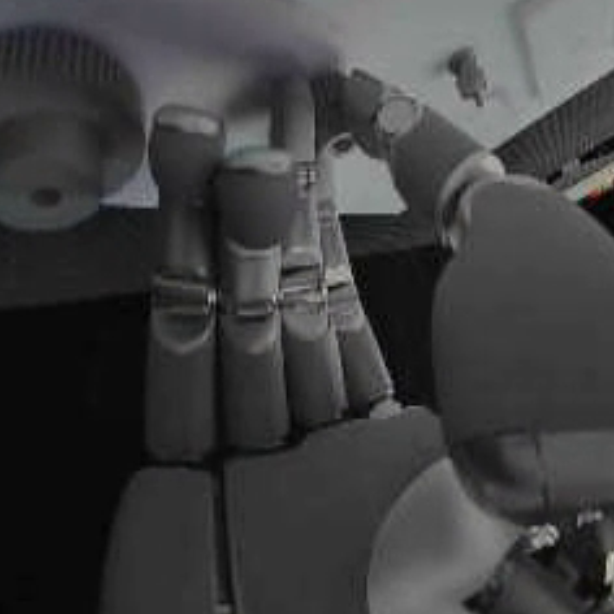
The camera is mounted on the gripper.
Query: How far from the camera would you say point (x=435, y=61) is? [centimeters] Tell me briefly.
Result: The scene depth at point (x=435, y=61) is 12.1 centimetres.
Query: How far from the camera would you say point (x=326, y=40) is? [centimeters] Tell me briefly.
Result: The scene depth at point (x=326, y=40) is 9.8 centimetres.
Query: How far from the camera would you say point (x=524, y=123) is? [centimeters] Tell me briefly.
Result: The scene depth at point (x=524, y=123) is 22.6 centimetres.
